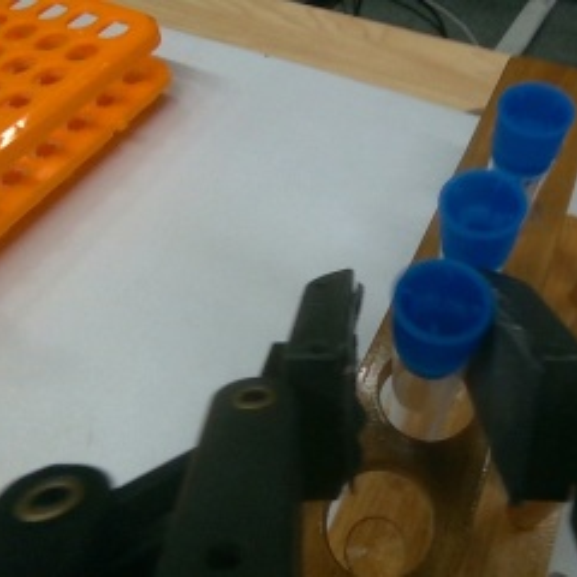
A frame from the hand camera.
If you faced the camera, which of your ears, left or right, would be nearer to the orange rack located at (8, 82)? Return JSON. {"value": "right"}
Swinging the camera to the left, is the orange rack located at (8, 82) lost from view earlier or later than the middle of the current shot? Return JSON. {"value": "later"}
